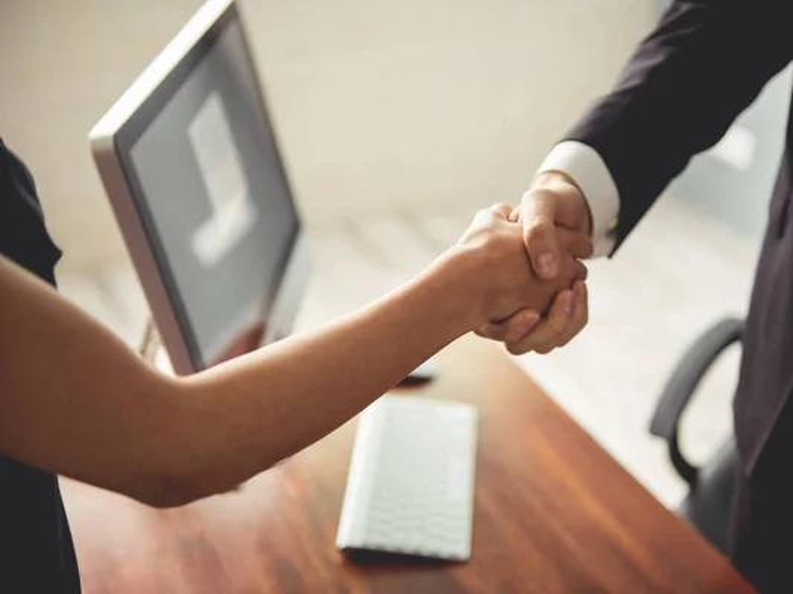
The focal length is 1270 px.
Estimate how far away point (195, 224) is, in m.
1.220
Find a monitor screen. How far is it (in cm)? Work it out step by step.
Pixel: (210, 191)
Edge pixels: (201, 39), (216, 361)
Span in pixels = √((216 − 201)² + (361 − 39)²) = 322 px
True span ≈ 32.0 cm
Distance = focal length × true span ÷ span in pixels = 1270 × 32.0 ÷ 322 = 126.2 cm
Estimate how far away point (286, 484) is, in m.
1.301
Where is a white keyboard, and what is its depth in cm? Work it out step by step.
Pixel: (412, 480)
Edge pixels: (397, 553), (429, 399)
Span in pixels = √((429 − 397)² + (553 − 399)²) = 157 px
True span ≈ 16.1 cm
Distance = focal length × true span ÷ span in pixels = 1270 × 16.1 ÷ 157 = 130.2 cm
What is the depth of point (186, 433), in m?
0.949
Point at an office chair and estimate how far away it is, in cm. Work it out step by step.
Pixel: (722, 462)
Edge pixels: (698, 340), (707, 539)
Span in pixels = √((707 − 698)² + (539 − 340)²) = 199 px
True span ≈ 24.6 cm
Distance = focal length × true span ÷ span in pixels = 1270 × 24.6 ÷ 199 = 157.0 cm
